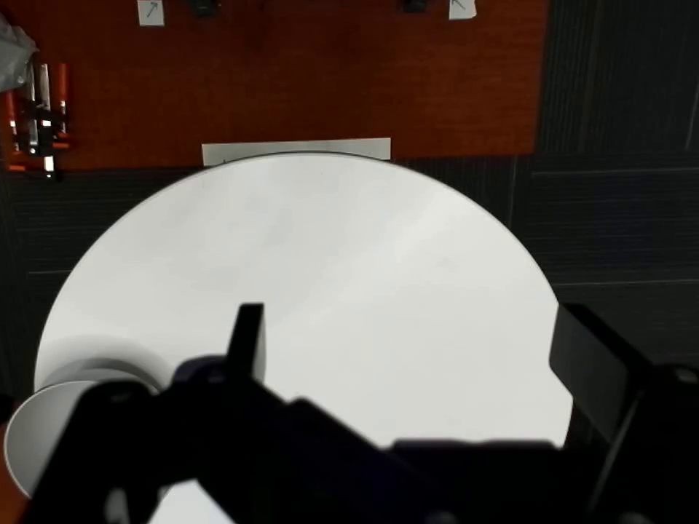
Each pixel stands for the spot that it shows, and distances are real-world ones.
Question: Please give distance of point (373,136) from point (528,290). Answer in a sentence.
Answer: The direct distance between point (373,136) and point (528,290) works out to 2.4 ft.

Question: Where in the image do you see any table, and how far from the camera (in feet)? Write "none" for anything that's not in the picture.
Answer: (303,232), 1.8 ft

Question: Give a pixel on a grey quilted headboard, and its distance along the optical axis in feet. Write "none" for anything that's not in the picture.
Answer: none

